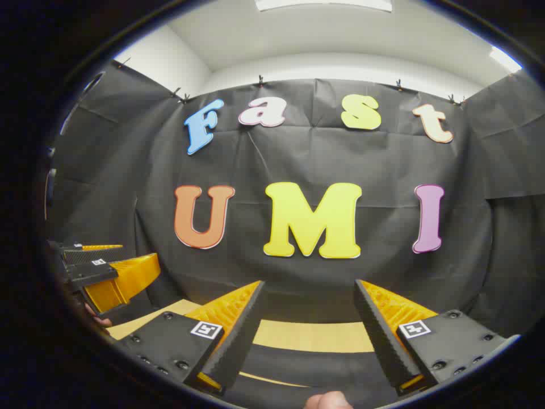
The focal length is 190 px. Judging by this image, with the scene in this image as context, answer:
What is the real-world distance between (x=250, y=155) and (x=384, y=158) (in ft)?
1.884

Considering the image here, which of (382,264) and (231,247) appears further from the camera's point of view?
(231,247)

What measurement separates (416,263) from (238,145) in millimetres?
940

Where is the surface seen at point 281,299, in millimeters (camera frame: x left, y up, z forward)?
(-18, -407, 605)

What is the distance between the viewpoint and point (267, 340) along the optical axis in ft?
1.605

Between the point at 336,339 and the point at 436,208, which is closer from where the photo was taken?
the point at 336,339

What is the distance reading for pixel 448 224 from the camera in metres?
0.500

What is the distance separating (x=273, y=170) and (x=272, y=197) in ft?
0.420

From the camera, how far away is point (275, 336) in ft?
1.696

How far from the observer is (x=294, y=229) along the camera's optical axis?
646 mm

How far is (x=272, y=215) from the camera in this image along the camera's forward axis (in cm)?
67.9

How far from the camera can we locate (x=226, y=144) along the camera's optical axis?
79.4 centimetres

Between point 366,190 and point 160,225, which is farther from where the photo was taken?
point 160,225

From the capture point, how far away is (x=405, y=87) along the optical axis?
70.6 centimetres

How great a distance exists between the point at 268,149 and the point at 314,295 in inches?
26.70

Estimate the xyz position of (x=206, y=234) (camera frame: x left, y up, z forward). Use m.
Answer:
(0.266, -0.130, 0.687)

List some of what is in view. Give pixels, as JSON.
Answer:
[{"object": "white ceiling", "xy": [320, 34]}]

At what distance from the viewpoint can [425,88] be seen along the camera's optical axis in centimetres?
65.2
